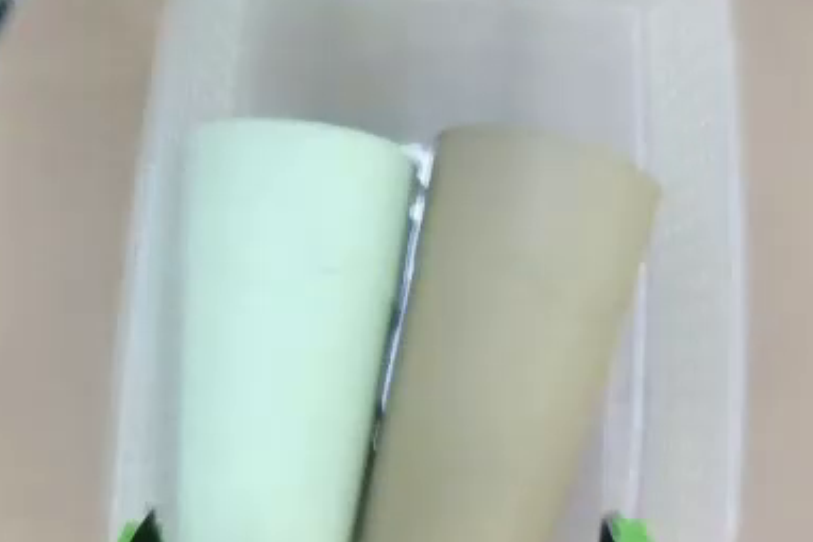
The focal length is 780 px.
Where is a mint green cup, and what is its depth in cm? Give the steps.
Location: (291, 408)
Endpoints: (180, 343), (391, 374)
Span in pixels = sqrt((391 - 180)^2 + (374 - 343)^2) = 213 px
Physical span ≈ 7.2 cm
Depth = focal length * physical span / span in pixels = 780 * 7.2 / 213 = 26.4 cm
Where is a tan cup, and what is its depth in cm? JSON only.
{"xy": [513, 387], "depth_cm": 23.8}
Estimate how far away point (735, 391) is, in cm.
24.2
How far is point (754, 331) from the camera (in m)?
0.336
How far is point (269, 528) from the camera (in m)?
0.247
